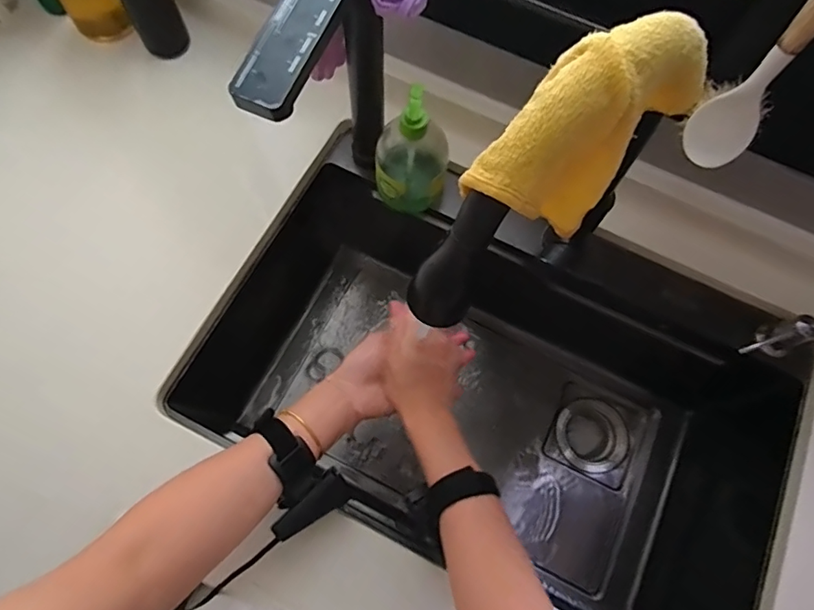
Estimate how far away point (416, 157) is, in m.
0.545
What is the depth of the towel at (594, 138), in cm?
33.7
